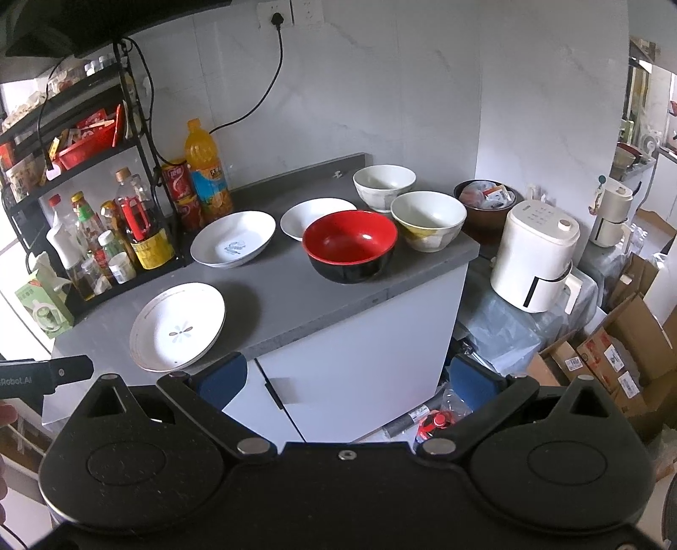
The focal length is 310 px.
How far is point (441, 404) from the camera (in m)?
0.970
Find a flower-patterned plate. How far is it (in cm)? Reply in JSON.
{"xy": [178, 327], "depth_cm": 47.1}
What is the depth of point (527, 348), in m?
0.708
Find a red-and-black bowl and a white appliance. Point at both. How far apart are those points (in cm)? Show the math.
Red-and-black bowl: pixel (350, 246), depth ≈ 60.4 cm
White appliance: pixel (535, 258), depth ≈ 64.9 cm
Offset in the image plane ≈ 44.4 cm
Depth offset = 64.9 - 60.4 = 4.5 cm
Total distance = √(offset in the image plane² + depth offset²) = √(44.4² + 4.5²) = 44.6 cm
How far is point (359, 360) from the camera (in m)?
0.647
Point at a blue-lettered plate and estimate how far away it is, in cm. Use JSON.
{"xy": [233, 244], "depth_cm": 65.9}
